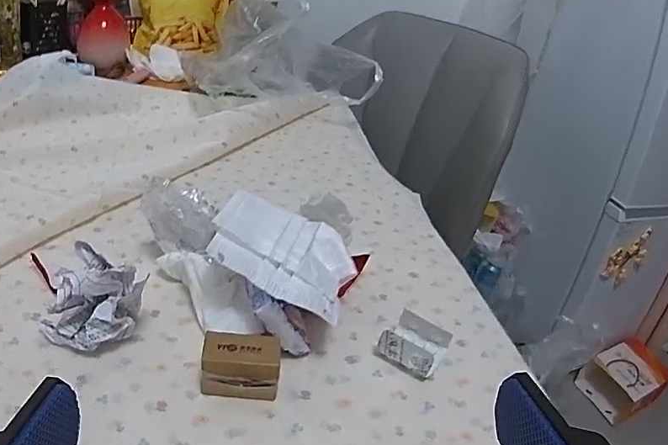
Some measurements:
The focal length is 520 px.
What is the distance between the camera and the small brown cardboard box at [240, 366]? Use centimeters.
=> 29.4 cm
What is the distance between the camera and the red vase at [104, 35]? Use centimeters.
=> 86.4 cm
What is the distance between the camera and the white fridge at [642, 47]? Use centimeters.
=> 91.8 cm
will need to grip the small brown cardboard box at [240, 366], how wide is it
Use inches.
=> 1.8 in
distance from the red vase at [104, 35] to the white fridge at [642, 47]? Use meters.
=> 1.150 m
